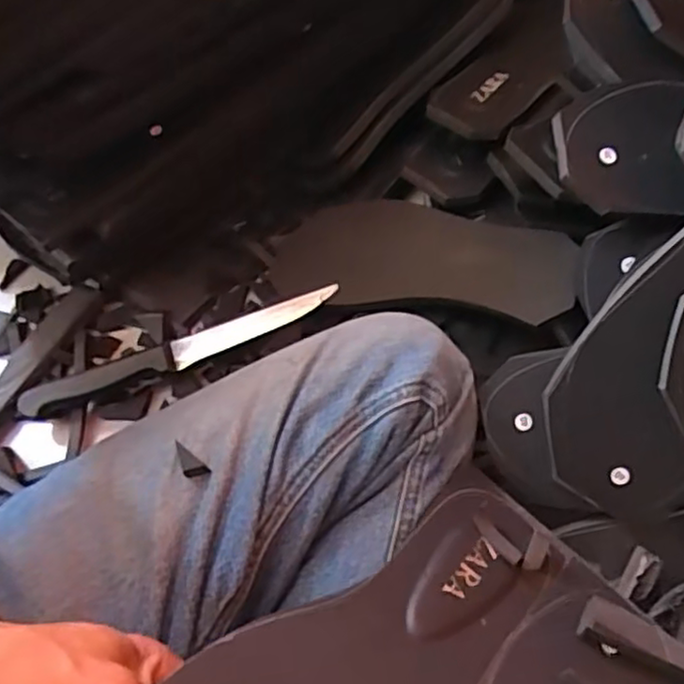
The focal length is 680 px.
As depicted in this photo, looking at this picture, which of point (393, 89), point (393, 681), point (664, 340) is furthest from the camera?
point (393, 89)

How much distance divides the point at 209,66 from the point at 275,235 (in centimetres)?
15.1

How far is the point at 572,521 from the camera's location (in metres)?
0.415

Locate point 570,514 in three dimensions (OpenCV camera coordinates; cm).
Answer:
(14.4, 10.9, 41.6)

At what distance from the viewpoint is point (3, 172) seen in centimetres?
54.5

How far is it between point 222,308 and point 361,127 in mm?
201

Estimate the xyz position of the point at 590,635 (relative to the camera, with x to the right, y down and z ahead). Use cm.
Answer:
(12.5, 14.7, 33.1)

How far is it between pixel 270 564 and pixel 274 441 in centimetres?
6.6

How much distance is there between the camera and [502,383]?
429 millimetres

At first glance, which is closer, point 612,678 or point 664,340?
point 612,678

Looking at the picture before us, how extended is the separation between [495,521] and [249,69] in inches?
17.60

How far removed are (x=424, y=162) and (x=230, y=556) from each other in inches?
13.95

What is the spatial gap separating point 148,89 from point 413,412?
14.29 inches

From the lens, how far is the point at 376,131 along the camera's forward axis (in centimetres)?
59.8

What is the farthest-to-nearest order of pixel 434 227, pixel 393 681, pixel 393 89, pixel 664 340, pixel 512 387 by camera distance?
pixel 393 89 > pixel 434 227 > pixel 512 387 > pixel 664 340 > pixel 393 681

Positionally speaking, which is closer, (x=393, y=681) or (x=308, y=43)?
(x=393, y=681)

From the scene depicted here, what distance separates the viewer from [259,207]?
639 millimetres

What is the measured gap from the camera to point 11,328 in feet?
2.011

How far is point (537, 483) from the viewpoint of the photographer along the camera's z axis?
0.421m

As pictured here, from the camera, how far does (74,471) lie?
406 millimetres

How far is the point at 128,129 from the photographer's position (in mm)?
572

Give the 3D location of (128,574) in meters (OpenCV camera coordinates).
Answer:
(-0.110, 0.121, 0.367)

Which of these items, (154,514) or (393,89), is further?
(393,89)
